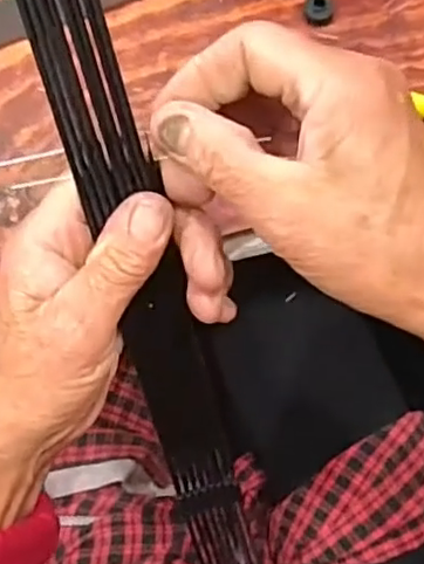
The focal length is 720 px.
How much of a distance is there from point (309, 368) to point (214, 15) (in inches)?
11.03

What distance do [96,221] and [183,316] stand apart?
35.6cm

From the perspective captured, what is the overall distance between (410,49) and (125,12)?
0.188 meters

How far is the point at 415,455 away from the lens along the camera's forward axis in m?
0.514

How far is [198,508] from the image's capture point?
40.2cm

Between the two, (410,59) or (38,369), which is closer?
(38,369)

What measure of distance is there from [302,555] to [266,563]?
4.5 cm

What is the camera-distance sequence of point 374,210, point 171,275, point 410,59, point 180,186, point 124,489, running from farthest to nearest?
1. point 171,275
2. point 124,489
3. point 410,59
4. point 180,186
5. point 374,210

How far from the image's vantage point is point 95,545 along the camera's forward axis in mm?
535

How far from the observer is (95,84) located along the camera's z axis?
0.256 metres

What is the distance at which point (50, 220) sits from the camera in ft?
0.913

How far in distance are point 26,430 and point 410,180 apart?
169 millimetres

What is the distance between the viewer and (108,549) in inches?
21.02

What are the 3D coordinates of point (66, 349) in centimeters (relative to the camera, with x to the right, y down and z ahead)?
(-5.2, 2.5, 26.3)

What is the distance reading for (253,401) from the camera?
2.007 ft

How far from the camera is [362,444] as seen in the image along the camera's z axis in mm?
517

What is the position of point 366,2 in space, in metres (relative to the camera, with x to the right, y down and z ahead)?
(0.101, -0.182, 0.479)

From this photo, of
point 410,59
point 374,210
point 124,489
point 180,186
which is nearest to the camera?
point 374,210

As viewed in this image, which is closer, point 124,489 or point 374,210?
point 374,210

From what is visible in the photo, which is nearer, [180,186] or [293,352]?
[180,186]

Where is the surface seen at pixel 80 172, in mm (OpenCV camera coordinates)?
(-48, -40, 274)

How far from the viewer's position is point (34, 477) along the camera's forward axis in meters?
0.305
